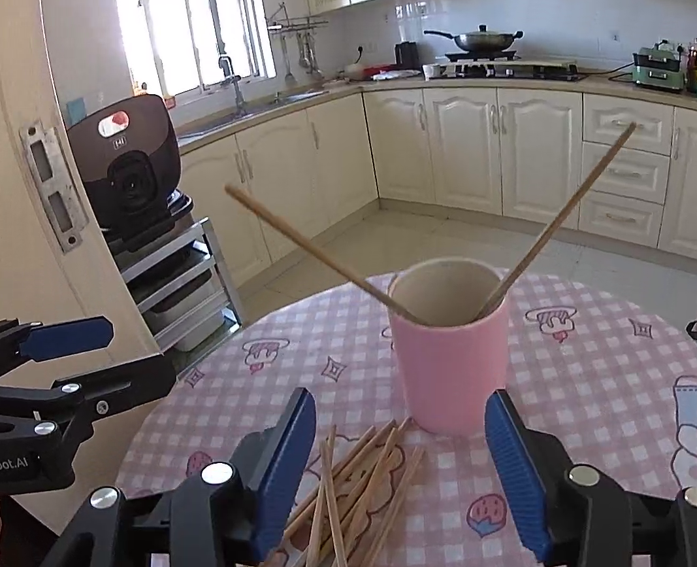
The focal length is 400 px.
From the camera's point of view, is the cup near (453, 368) more than 50 centimeters away? True or false?
=> False
Could you estimate how far the point at (485, 114) is from the camera? I need it in cm.
=> 171.0 centimeters
Is the black appliance near (132, 165) more in the foreground than the point at (383, 439)? True or false?
=> False
If I'm looking through this camera, how far away is the point at (151, 319)? I need it in cm.
=> 92.7 centimeters
Nearer to camera: the point at (227, 294), or the point at (157, 386)?
=> The point at (157, 386)
the depth at the point at (527, 80)? I need it in cm.
=> 148.1 centimeters
How far away from the viewer does the point at (304, 94) sit? I need it in cm.
=> 214.2 centimeters
